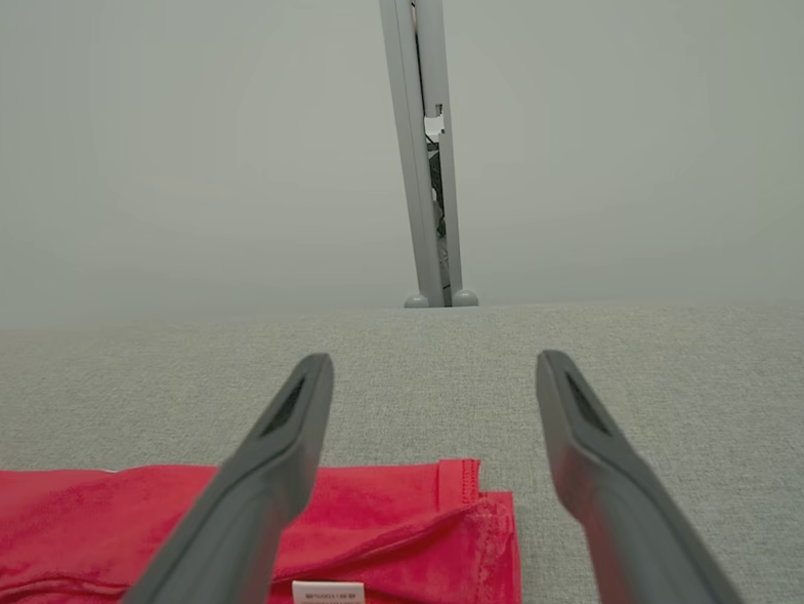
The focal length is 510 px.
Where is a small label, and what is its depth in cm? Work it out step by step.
Location: (330, 601)
Edge pixels: (294, 600), (364, 600)
Span in pixels = 364 − 294 = 70 px
Actual span ≈ 2.7 cm
Depth = focal length × actual span / span in pixels = 510 × 2.7 / 70 = 19.7 cm
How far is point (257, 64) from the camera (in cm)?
63.2
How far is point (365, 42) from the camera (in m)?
0.61
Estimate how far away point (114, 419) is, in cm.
34.1
